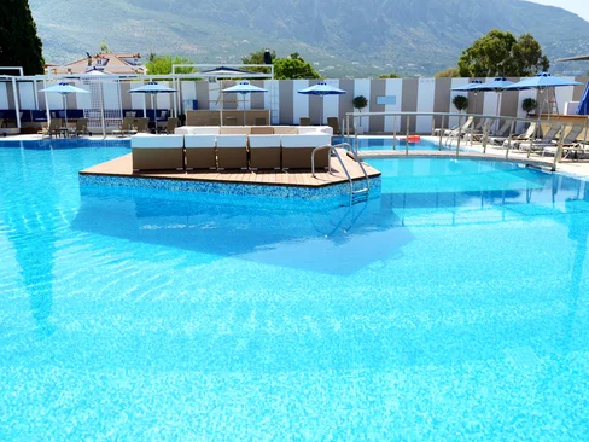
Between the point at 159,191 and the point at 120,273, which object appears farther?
the point at 159,191

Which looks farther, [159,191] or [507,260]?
[159,191]

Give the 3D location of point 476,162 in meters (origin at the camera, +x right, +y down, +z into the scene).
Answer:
(4.32, -1.39, 12.68)

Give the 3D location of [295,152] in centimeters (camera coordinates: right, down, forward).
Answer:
(1, -112, 869)

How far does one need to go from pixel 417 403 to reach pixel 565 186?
305 inches

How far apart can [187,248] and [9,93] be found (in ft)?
57.4

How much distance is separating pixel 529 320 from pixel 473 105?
16655 millimetres

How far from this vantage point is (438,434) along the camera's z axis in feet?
9.12

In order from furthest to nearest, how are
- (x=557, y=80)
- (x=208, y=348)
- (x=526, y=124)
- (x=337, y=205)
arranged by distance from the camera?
(x=526, y=124) > (x=557, y=80) > (x=337, y=205) > (x=208, y=348)

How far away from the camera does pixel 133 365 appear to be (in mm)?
3409

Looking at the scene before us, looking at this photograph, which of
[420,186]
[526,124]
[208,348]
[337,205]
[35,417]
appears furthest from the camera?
[526,124]

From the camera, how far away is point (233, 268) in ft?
17.1

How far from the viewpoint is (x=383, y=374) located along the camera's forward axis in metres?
3.33

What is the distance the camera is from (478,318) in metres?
4.15

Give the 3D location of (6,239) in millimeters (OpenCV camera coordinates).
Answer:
(-3362, 218, 6127)

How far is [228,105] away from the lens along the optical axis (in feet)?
65.6

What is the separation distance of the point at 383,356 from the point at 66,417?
6.44 feet

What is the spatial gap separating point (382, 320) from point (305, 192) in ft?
12.8

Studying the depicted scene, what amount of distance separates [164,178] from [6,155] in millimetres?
7623

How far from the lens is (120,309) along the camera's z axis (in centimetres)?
423

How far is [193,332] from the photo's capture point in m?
3.86

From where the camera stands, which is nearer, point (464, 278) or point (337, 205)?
point (464, 278)

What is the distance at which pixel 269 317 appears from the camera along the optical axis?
13.6 ft
